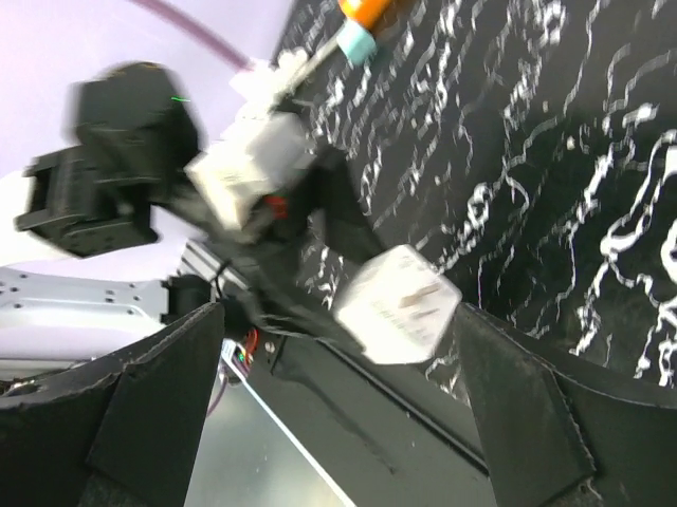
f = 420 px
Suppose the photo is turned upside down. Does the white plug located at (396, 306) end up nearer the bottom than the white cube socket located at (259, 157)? No
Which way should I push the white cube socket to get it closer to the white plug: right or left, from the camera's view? Right
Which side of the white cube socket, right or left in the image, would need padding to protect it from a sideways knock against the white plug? Right
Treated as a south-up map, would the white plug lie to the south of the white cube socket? No
